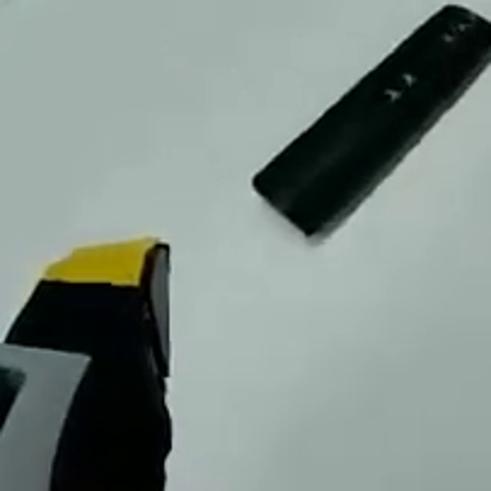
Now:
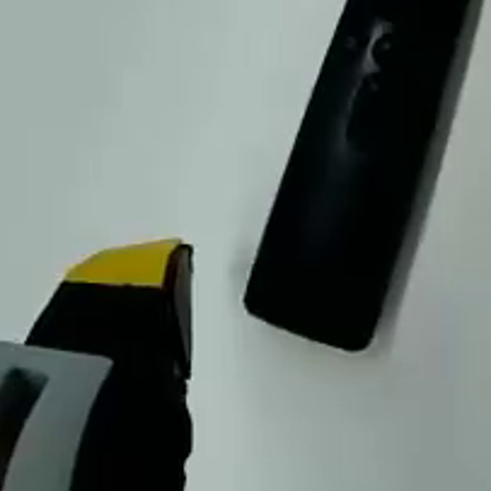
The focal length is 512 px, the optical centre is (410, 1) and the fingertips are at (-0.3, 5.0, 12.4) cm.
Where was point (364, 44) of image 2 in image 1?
[388, 78]
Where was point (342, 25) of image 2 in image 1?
[381, 66]
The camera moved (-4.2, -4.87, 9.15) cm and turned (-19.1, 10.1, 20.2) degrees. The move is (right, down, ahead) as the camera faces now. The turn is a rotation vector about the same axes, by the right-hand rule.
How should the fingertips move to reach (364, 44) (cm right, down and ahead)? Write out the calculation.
Match in image 1: (388, 78)
Lens distortion: small
Corrected for the turn = (388, 78) rotated by (19.1, -10.1, -20.2) degrees = (295, -72)
Disparity in y = -72 - 44 = -116 px
Pixels from centre = -72 - 1 = -73 px
Depth = (focal length · move down - pixels from centre · move ahead) / disparity = (512 · (-4.87) - (-73) · 9.15) / (-116) = (-2493.44 - (-667.95)) / (-116) = -1825.49 / (-116) = 15.7 cm
Right of the camera = (x - centre x) · depth / focal length = (364 - 410) · 15.7 / 512 = -1.4 cm
Down from the camera = (y - centre y) · depth / focal length = (44 - 1) · 15.7 / 512 = 1.3 cm
Offset = (right, down, depth) - fingertips = (-1.4, 1.3, 15.7) - (-0.3, 5.0, 12.4) = (-1.1, -3.7, 3.3) cm
Is that point where the fingertips would close? no
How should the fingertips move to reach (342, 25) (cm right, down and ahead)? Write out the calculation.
Match in image 1: (381, 66)
Lens distortion: small
Corrected for the turn = (381, 66) rotated by (19.1, -10.1, -20.2) degrees = (284, -81)
Disparity in y = -81 - 25 = -106 px
Pixels from centre = -81 - 1 = -82 px
Depth = (focal length · move down - pixels from centre · move ahead) / disparity = (512 · (-4.87) - (-82) · 9.15) / (-106) = (-2493.44 - (-750.3)) / (-106) = -1743.14 / (-106) = 16.4 cm
Right of the camera = (x - centre x) · depth / focal length = (342 - 410) · 16.4 / 512 = -2.2 cm
Down from the camera = (y - centre y) · depth / focal length = (25 - 1) · 16.4 / 512 = 0.8 cm
Offset = (right, down, depth) - fingertips = (-2.2, 0.8, 16.4) - (-0.3, 5.0, 12.4) = (-1.9, -4.2, 4.0) cm
Is that point where the fingertips would close? no
